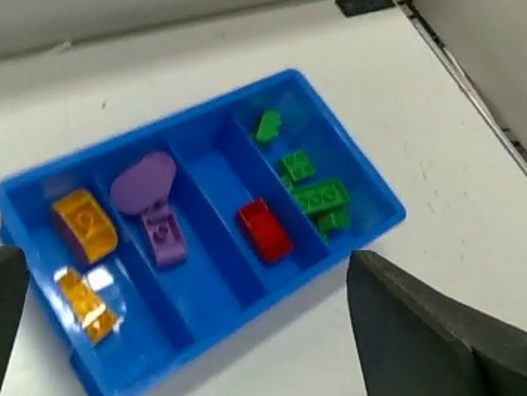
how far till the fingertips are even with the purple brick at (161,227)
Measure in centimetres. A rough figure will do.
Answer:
It's 25 centimetres.
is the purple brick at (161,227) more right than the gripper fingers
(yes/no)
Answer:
No.
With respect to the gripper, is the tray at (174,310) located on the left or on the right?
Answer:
Easy: left.
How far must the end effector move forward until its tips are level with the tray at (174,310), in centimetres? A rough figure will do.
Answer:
Still 16 centimetres.
